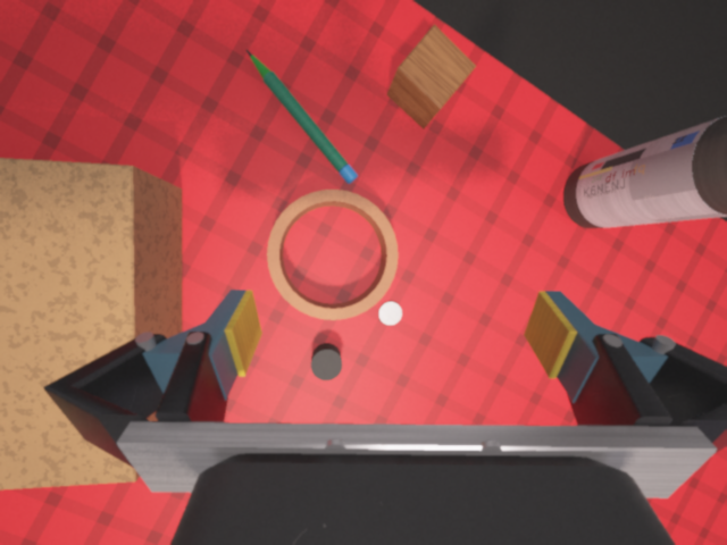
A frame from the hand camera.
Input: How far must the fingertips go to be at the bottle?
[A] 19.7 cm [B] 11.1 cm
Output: A
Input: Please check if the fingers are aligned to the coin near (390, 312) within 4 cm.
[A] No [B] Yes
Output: A
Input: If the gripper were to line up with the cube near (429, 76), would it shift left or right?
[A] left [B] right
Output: B
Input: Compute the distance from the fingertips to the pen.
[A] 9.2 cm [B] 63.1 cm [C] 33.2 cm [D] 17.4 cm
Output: D
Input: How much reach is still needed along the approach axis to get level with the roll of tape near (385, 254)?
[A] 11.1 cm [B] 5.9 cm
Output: A
